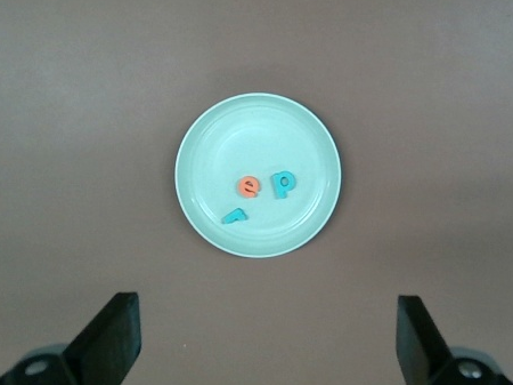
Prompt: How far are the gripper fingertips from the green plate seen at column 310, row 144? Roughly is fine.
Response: 39 cm

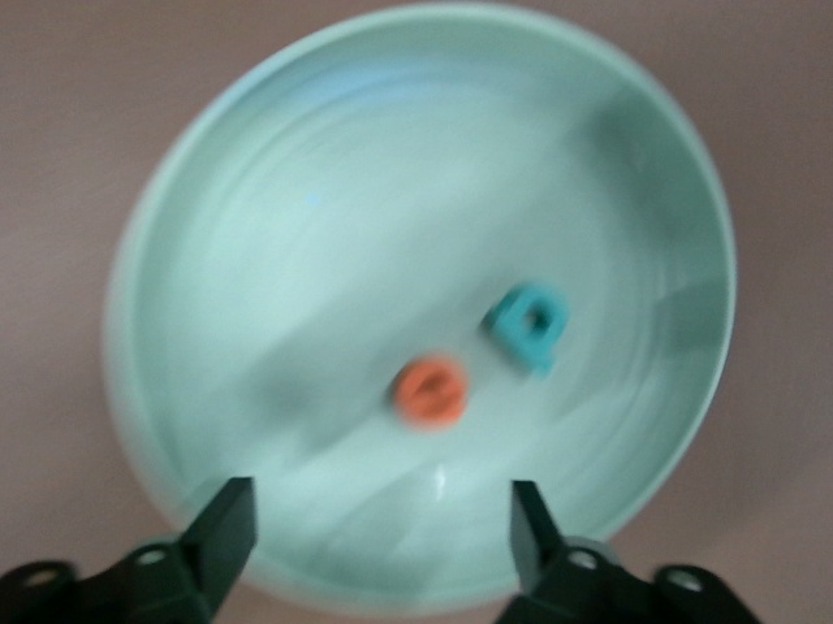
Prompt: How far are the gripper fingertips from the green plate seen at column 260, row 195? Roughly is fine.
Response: 10 cm

